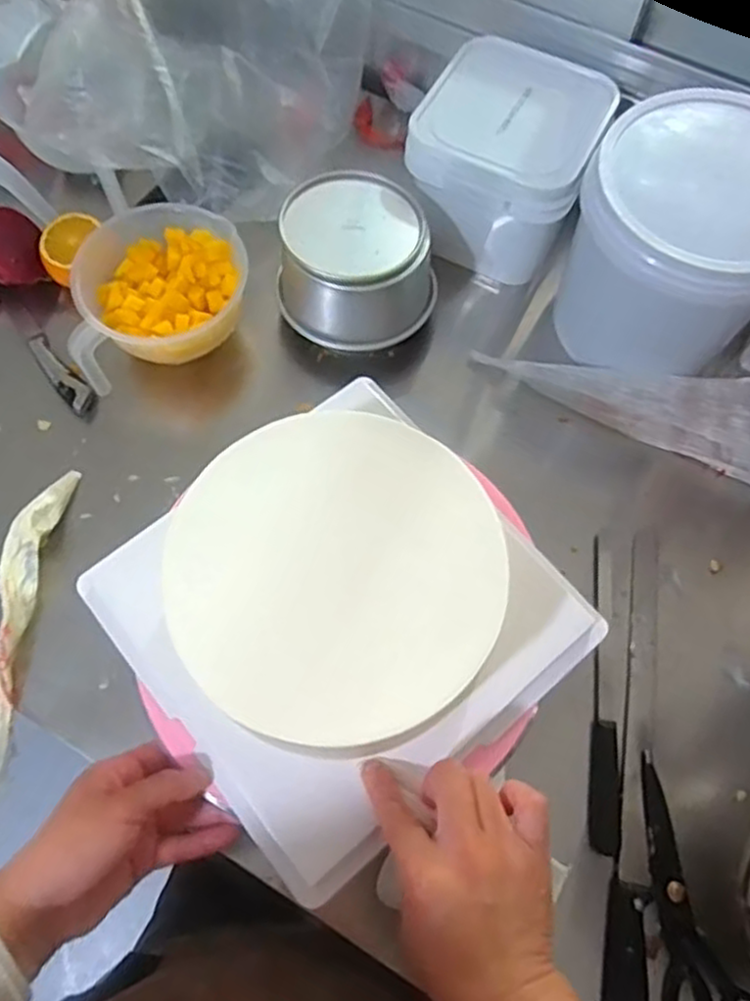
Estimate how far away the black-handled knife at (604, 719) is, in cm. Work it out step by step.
Opposite edges: (604, 547), (604, 857)
Real size across the line of sight ≈ 26.3 cm
Size in the image = 857 - 547 = 310 px
Focal length ≈ 720 px
Depth = focal length · real size / size in the image = 720 · 26.3 / 310 = 61.1 cm
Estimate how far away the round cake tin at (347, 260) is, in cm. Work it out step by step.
Opposite edges: (356, 170), (356, 351)
Real size across the line of sight ≈ 17.5 cm
Size in the image = 351 - 170 = 181 px
Depth = focal length · real size / size in the image = 720 · 17.5 / 181 = 69.6 cm
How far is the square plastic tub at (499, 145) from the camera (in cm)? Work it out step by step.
Opposite edges: (542, 51), (447, 258)
Real size across the line of sight ≈ 23.4 cm
Size in the image = √((542 - 447)² + (258 - 51)²) = 228 px
Depth = focal length · real size / size in the image = 720 · 23.4 / 228 = 73.9 cm
